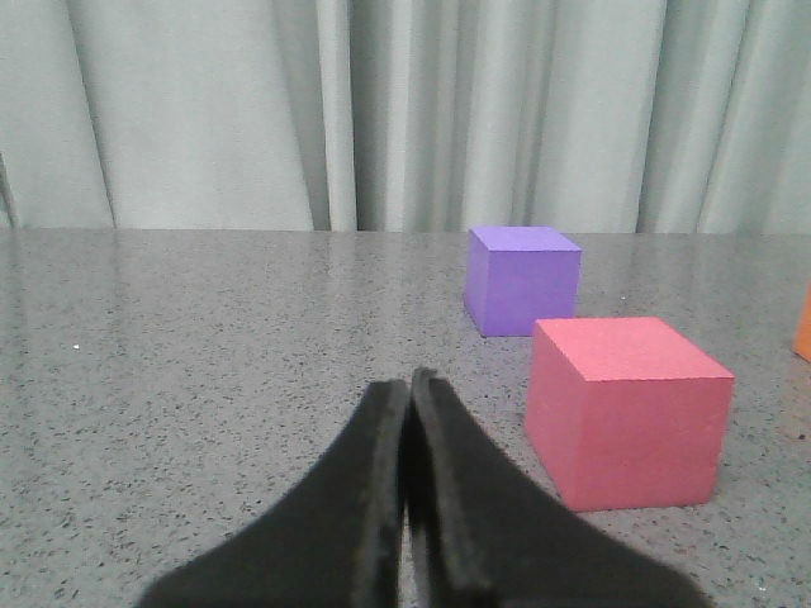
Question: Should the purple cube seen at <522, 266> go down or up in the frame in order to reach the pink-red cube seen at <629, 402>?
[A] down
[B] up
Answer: A

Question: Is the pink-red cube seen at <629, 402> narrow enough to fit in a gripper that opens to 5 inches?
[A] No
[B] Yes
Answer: B

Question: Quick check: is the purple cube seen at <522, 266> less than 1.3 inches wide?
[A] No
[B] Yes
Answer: A

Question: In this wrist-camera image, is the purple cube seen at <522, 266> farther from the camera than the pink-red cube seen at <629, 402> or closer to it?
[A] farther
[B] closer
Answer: A

